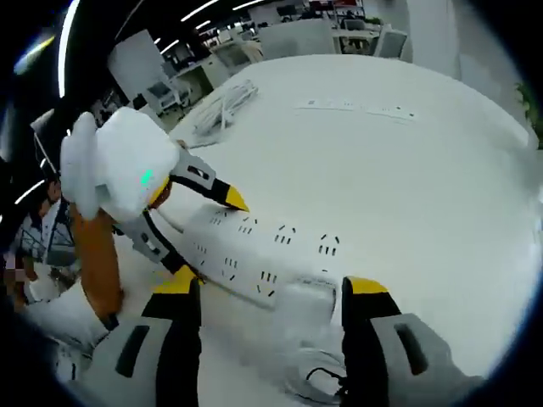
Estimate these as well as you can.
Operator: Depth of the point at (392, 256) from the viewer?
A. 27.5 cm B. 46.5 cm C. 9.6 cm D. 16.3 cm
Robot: D. 16.3 cm
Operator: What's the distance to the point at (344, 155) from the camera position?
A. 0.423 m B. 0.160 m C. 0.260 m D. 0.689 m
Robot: C. 0.260 m
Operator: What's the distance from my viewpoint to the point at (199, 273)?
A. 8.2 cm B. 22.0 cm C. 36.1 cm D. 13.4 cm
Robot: B. 22.0 cm
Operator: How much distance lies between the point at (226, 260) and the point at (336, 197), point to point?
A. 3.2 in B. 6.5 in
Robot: B. 6.5 in
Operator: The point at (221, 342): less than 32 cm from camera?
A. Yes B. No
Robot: A. Yes
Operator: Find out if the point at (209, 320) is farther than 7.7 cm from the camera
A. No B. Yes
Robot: B. Yes
